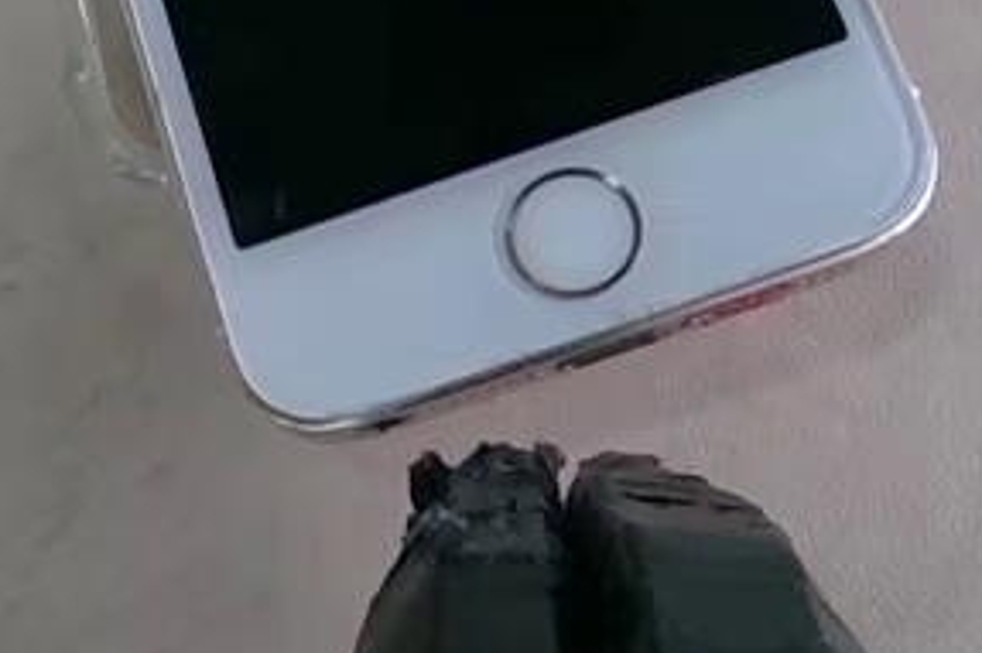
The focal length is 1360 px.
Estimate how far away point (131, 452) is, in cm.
12.4
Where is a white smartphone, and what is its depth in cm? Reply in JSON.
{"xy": [514, 49], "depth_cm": 11.2}
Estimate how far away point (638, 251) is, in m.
0.109
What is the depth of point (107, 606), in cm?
12.3
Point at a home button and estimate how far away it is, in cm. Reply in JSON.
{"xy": [576, 220], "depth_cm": 11.0}
